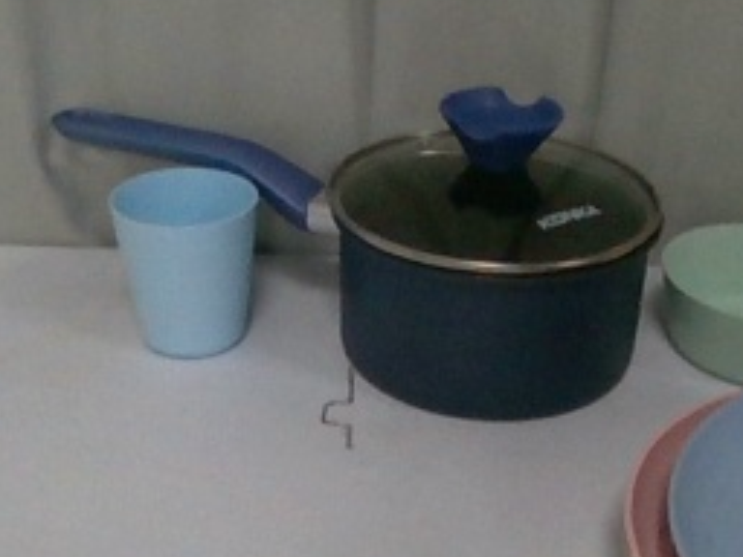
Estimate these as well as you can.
> If you cut the picture in two and binned the half with the light blue cup, which half, right or left, did you bin?
left
> Would the NumPy slice img[:, :img.shape[1] // 2] include the light blue cup?
yes
